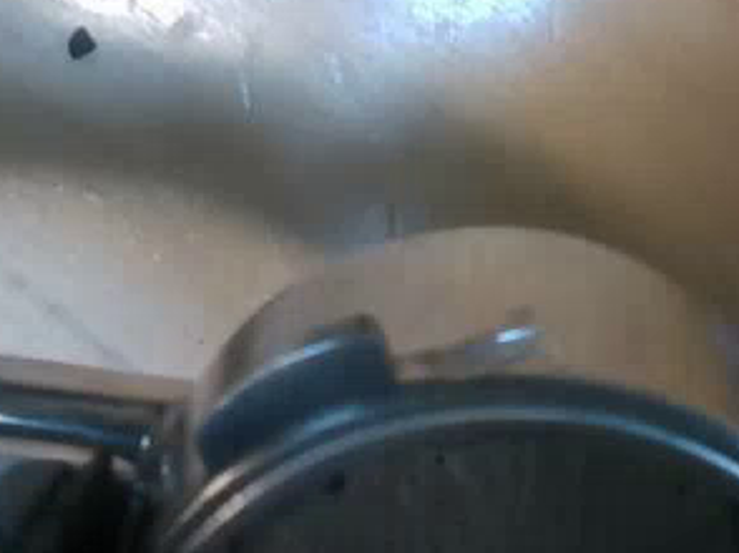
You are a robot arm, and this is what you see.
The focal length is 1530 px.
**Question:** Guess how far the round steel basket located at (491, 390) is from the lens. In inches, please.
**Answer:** 3.8

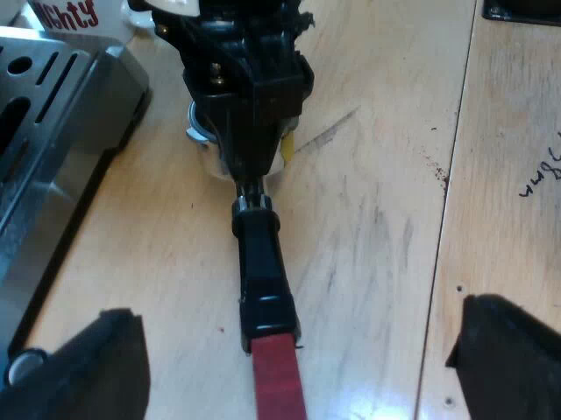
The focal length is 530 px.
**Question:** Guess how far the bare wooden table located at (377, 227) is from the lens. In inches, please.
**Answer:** 14.4

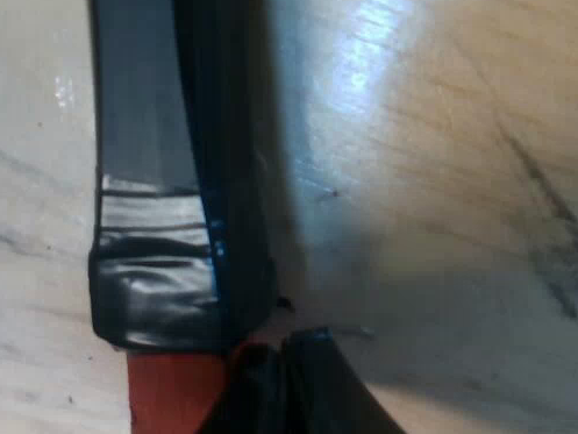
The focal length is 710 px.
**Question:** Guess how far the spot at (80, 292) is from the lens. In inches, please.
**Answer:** 5.9

